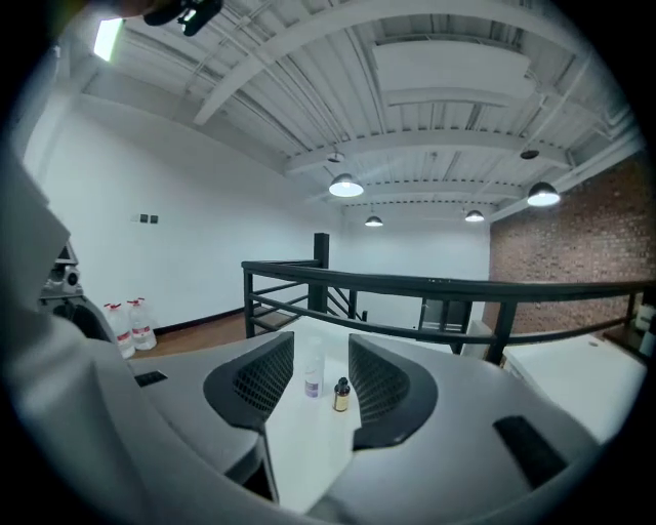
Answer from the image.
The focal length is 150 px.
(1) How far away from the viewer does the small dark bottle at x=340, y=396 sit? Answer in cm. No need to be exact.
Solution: About 22 centimetres from the camera.
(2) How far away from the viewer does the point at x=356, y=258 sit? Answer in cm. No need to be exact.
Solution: About 579 centimetres from the camera.
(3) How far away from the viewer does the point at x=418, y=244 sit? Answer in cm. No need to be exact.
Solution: About 484 centimetres from the camera.
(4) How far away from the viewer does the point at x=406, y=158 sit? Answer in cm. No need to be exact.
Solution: About 258 centimetres from the camera.
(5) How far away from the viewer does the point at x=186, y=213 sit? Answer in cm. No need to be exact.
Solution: About 152 centimetres from the camera.
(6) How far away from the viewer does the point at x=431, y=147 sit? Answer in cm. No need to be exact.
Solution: About 175 centimetres from the camera.
